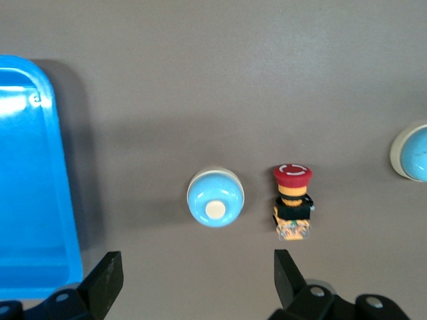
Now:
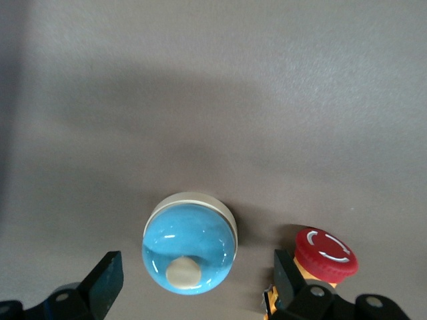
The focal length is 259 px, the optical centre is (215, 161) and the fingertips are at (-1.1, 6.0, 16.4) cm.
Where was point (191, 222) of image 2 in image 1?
[211, 182]
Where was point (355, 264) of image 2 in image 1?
[311, 173]
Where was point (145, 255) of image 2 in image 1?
[191, 208]
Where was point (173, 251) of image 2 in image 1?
[205, 201]
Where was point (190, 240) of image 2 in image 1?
[213, 191]
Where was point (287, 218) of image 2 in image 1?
[266, 164]
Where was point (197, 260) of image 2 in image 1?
[220, 201]
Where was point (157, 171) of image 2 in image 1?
[183, 163]
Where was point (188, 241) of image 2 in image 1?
[212, 192]
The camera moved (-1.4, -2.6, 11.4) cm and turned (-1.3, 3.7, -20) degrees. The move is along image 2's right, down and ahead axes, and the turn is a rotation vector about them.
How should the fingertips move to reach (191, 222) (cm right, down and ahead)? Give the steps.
In image 1: (211, 182)
Lens distortion: small
Corrected for the turn = (211, 182) rotated by (1.3, -3.7, 20) degrees = (189, 171)
Disparity in y = 171 - 222 = -51 px
Pixels from centre = 171 - 161 = 10 px
Depth = (focal length * move down - pixels from centre * move ahead) / disparity = (259 * (-2.6) - 10 * 11.4) / (-51) = (-673.4 - 114) / (-51) = -787.4 / (-51) = 15.4 cm
Right of the camera = (x - centre x) * depth / focal length = (191 - 215) * 15.4 / 259 = -1.4 cm
Down from the camera = (y - centre y) * depth / focal length = (222 - 161) * 15.4 / 259 = 3.6 cm
Offset = (right, down, depth) - fingertips = (-1.4, 3.6, 15.4) - (-1.1, 6.0, 16.4) = (-0.3, -2.4, -1.0) cm
If I closed now, would that point be between the fingertips? no
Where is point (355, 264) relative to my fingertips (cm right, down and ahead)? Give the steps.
In image 1: (311, 173)
Lens distortion: small
Corrected for the turn = (311, 173) rotated by (1.3, -3.7, 20) degrees = (284, 196)
Disparity in x = 284 - 355 = -71 px
Pixels from centre = 284 - 215 = 69 px
Depth = (focal length * move right - pixels from centre * move ahead) / disparity = (259 * (-1.4) - 69 * 11.4) / (-71) = (-362.6 - 786.6) / (-71) = -1149.2 / (-71) = 16.2 cm
Right of the camera ≈ 8.9 cm
Down from the camera ≈ 6.5 cm
Offset = (right, down, depth) - fingertips = (8.9, 6.5, 16.2) - (-1.1, 6.0, 16.4) = (10.0, 0.5, -0.2) cm
If I closed now, would that point be between the fingertips? no
